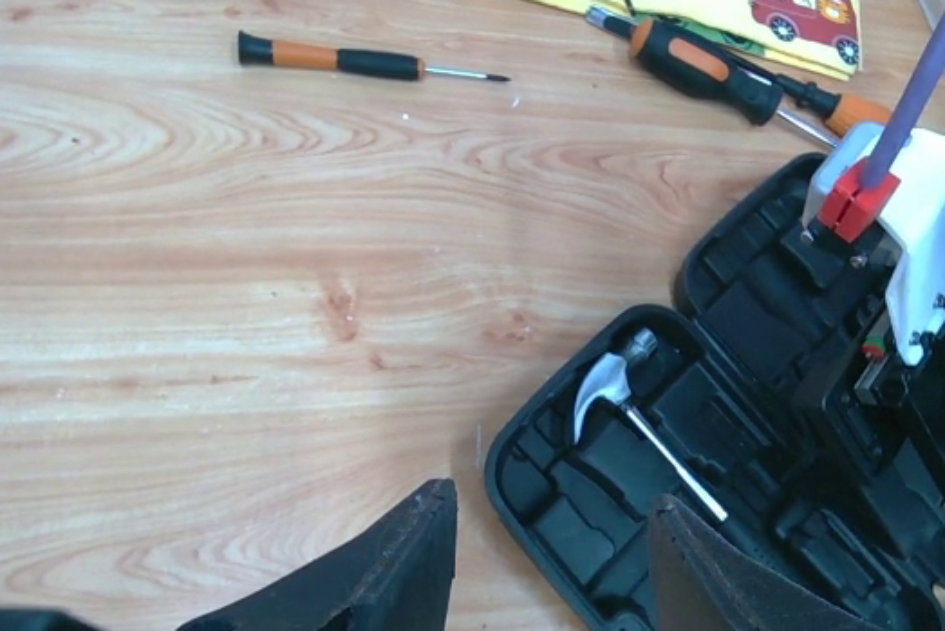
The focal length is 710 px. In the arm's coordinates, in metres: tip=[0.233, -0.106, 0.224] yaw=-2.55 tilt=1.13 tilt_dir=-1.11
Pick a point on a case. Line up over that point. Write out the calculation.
Case: at (926, 510)
Going straight down, the gripper lands at: (443, 551)
Offset right in the image ≈ 0.191 m
Offset up in the image ≈ 0.017 m
Image right, in the arm's axes = (cos(yaw), sin(yaw)) = (cos(-2.55), sin(-2.55)) = (-0.830, -0.558)
Image up, in the arm's axes = (-sin(yaw), cos(yaw)) = (0.558, -0.830)
Move = offset right · image right + offset up · image up = 0.191 · (-0.830, -0.558) + 0.017 · (0.558, -0.830) = (-0.149, -0.121) m
Goal = tip + move = (0.233, -0.106) + (-0.149, -0.121) = (0.084, -0.227) m
Length of the move = √((-0.149)² + (-0.121)²) = 0.192 m
Lined up before the move (within 0.02 m)? 0.192 ≥ 0.02, so no
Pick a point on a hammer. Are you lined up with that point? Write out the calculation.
Hammer: at (604, 382)
Going straight down, the gripper lands at: (443, 551)
Offset right in the image ≈ 0.073 m
Offset up in the image ≈ 0.086 m
Image right, in the arm's axes = (cos(yaw), sin(yaw)) = (cos(-2.55), sin(-2.55)) = (-0.830, -0.558)
Image up, in the arm's axes = (-sin(yaw), cos(yaw)) = (0.558, -0.830)
Move = offset right · image right + offset up · image up = 0.073 · (-0.830, -0.558) + 0.086 · (0.558, -0.830) = (-0.013, -0.112) m
Goal = tip + move = (0.233, -0.106) + (-0.013, -0.112) = (0.220, -0.218) m
Length of the move = √((-0.013)² + (-0.112)²) = 0.113 m
Lined up (within 0.02 m)? 0.113 ≥ 0.02, so no
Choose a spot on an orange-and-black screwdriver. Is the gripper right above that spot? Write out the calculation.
Orange-and-black screwdriver: at (279, 53)
Going straight down, the gripper lands at: (443, 551)
Offset right in the image ≈ -0.102 m
Offset up in the image ≈ 0.248 m
Image right, in the arm's axes = (cos(yaw), sin(yaw)) = (cos(-2.55), sin(-2.55)) = (-0.830, -0.558)
Image up, in the arm's axes = (-sin(yaw), cos(yaw)) = (0.558, -0.830)
Move = offset right · image right + offset up · image up = -0.102 · (-0.830, -0.558) + 0.248 · (0.558, -0.830) = (0.223, -0.149) m
Goal = tip + move = (0.233, -0.106) + (0.223, -0.149) = (0.456, -0.255) m
Length of the move = √(0.223² + (-0.149)²) = 0.268 m
Lined up (within 0.02 m)? 0.268 ≥ 0.02, so no
